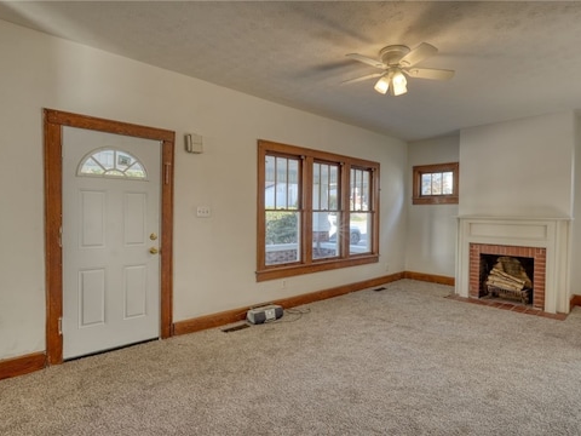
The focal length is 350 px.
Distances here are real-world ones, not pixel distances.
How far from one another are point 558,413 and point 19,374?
395 centimetres

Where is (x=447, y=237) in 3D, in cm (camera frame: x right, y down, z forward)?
(285, 36, 611)

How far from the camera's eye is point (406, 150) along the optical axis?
6743 millimetres

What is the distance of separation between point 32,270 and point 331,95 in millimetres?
3374

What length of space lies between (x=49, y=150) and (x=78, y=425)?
82.5 inches

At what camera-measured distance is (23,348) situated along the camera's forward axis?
3.01 m

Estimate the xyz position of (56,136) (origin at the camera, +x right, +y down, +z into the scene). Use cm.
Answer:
(-192, -68, 311)

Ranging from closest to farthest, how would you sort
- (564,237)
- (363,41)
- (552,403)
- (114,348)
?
(552,403) < (363,41) < (114,348) < (564,237)

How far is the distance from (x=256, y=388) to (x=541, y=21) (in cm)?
335

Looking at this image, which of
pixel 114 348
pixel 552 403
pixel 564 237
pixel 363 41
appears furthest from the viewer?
pixel 564 237

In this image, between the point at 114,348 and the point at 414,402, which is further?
the point at 114,348

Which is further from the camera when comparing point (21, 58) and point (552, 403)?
point (21, 58)

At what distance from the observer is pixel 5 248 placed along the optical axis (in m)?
2.92

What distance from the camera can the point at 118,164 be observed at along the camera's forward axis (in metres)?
3.44

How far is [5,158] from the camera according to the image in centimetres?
292

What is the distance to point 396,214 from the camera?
6552 millimetres

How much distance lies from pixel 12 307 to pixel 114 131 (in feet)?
5.39

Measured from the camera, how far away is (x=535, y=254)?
4.51 metres

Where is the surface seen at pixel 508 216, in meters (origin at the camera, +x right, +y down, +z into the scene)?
(3.17, -0.03, 4.80)

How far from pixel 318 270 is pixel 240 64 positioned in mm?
3005

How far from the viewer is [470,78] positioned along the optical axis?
341 cm

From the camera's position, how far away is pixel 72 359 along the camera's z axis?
10.5ft

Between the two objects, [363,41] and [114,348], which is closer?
[363,41]
